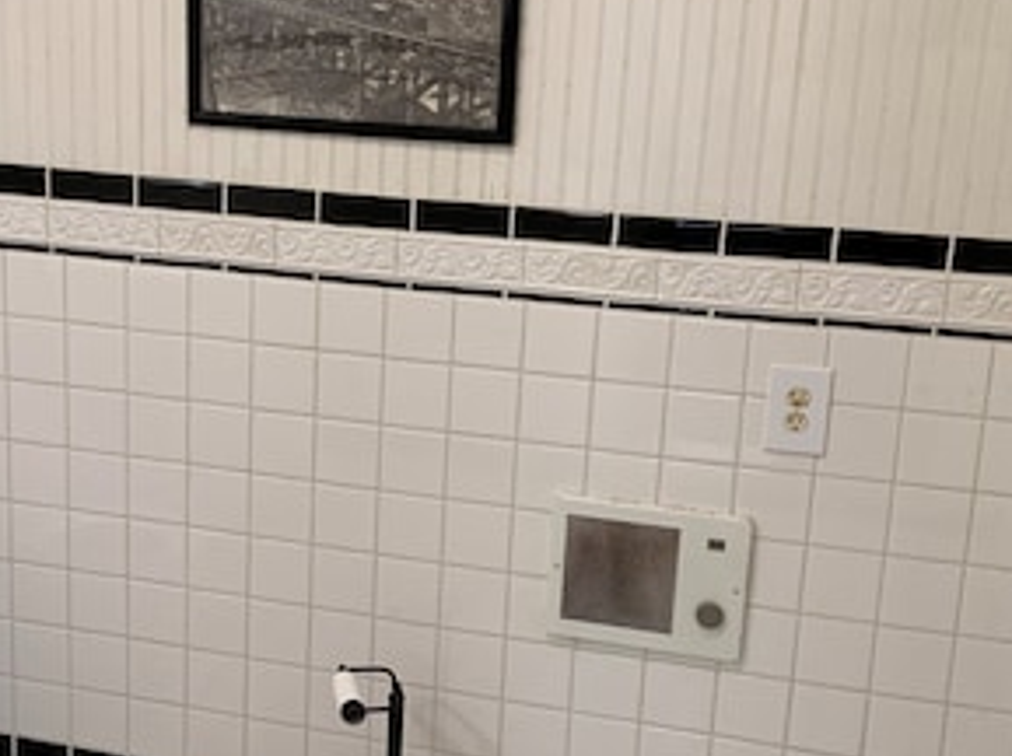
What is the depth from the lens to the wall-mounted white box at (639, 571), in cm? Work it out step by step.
Opposite edges: (553, 571), (750, 592)
Real span across the view ≈ 32.1 cm
Span in pixels = √((750 - 553)² + (592 - 571)²) = 198 px
Focal length ≈ 1760 px
Distance from the camera = focal length × real span / span in pixels = 1760 × 32.1 / 198 = 285.3 cm
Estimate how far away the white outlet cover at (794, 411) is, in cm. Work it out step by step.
Opposite edges: (798, 366), (798, 457)
Real span across the view ≈ 14.1 cm
Span in pixels = 457 - 366 = 91 px
Distance from the camera = focal length × real span / span in pixels = 1760 × 14.1 / 91 = 272.7 cm
